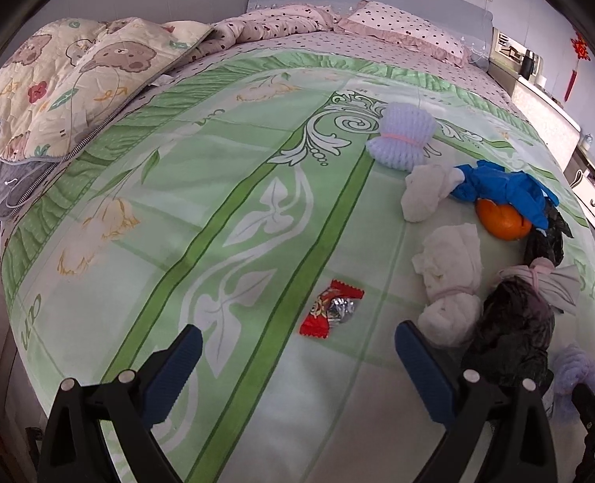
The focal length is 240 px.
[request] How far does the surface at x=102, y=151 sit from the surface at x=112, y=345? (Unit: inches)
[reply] ~13.2 in.
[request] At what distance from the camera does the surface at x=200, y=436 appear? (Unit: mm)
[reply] ~97 mm.
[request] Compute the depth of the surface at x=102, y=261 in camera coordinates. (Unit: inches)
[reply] ~6.4 in.
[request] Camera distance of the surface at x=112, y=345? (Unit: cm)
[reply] ~12.3 cm.
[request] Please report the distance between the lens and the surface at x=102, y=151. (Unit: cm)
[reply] ~28.1 cm.
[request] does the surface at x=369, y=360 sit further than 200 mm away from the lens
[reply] No.
